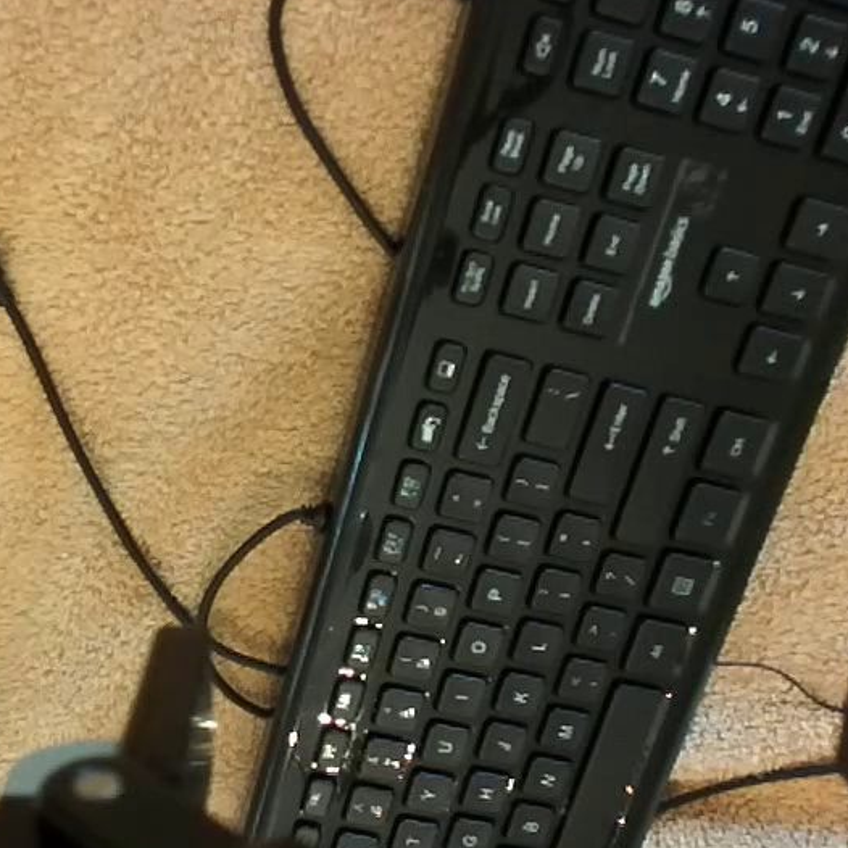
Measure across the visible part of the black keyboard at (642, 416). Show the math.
Physical size ≈ 13.6 cm
Endpoints: (386, 312), (789, 476)
Apparent size = sqrt((789 - 386)^2 + (476 - 312)^2) = 435 px
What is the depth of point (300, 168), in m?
0.352
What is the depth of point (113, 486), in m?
0.392
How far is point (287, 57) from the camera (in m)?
0.341
